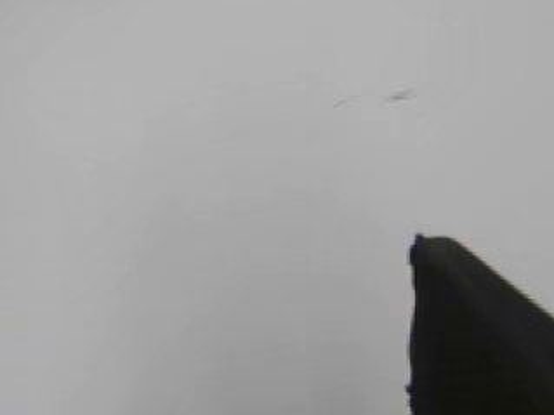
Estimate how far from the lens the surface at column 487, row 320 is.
98 millimetres.
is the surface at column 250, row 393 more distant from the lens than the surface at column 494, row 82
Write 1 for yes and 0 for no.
0
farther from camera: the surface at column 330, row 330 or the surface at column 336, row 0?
The surface at column 336, row 0, by depth.
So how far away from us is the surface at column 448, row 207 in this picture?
The surface at column 448, row 207 sits about 369 millimetres away.
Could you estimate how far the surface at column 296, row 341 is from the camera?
Roughly 336 millimetres.
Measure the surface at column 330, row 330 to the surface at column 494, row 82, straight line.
About 145 millimetres.
